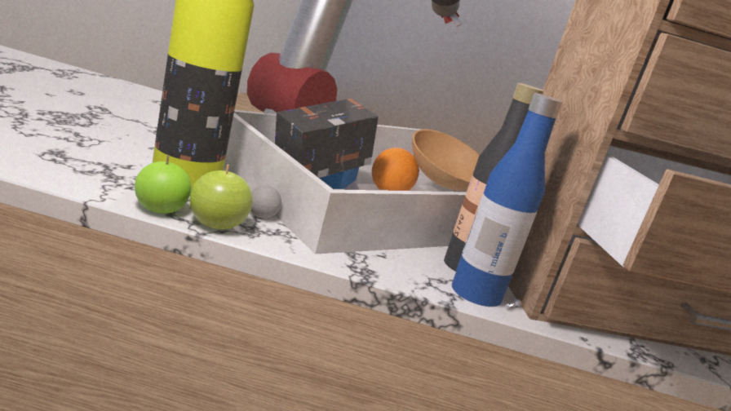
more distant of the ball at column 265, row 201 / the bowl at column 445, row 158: The bowl.
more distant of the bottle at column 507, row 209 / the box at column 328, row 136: The box.
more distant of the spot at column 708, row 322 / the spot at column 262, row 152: The spot at column 262, row 152.
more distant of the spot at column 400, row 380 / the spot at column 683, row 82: The spot at column 400, row 380.
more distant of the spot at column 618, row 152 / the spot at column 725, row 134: The spot at column 618, row 152.
